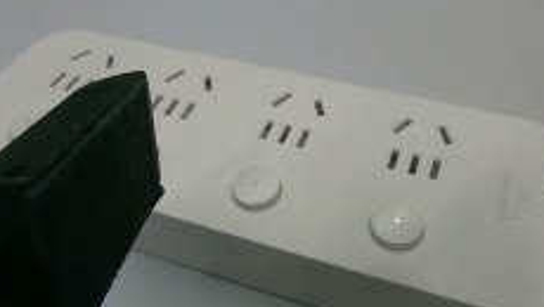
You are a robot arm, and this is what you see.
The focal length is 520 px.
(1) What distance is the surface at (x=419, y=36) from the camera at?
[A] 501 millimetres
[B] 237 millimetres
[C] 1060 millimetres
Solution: B
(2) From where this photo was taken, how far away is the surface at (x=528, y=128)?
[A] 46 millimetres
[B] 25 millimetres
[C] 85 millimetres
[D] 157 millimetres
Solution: D
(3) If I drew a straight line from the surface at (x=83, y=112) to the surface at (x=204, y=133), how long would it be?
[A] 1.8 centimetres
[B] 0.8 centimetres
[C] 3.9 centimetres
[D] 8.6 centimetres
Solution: D
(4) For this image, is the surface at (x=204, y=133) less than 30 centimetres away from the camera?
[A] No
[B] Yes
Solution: B
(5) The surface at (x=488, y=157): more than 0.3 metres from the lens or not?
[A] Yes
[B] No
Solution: B
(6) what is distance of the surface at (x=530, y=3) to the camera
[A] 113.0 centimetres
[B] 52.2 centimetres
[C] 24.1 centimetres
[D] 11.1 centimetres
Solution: C
